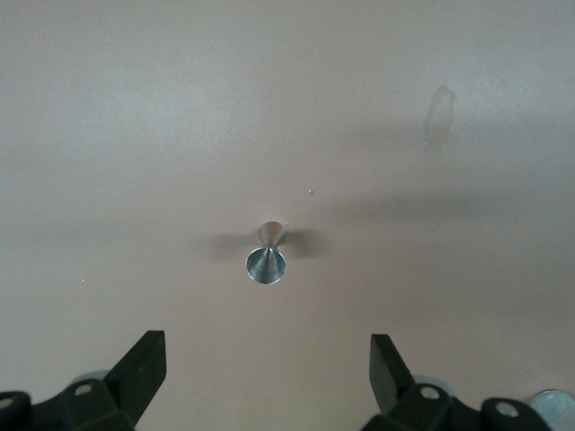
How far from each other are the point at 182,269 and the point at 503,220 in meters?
0.492

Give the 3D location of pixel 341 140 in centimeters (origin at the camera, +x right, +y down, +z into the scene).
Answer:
(7.2, -11.0, 48.7)

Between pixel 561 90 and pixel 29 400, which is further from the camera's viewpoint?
pixel 561 90

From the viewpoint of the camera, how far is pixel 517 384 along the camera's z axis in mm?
590

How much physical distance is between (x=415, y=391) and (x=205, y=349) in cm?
53.8

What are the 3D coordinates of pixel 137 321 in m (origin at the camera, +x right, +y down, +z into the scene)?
(-0.251, 0.168, 0.572)

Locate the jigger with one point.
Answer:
(267, 256)

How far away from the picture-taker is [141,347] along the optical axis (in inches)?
5.56

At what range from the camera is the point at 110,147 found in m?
0.496

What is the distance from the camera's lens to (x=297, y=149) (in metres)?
0.492

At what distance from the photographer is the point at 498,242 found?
1.717 feet

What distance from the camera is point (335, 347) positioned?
1.895ft

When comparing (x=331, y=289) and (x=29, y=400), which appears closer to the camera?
(x=29, y=400)

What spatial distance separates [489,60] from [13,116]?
2.152 feet

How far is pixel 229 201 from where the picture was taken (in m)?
0.514

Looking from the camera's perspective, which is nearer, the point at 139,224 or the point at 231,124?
the point at 231,124

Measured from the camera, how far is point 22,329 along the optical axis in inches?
22.89

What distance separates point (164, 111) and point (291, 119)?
0.176 meters
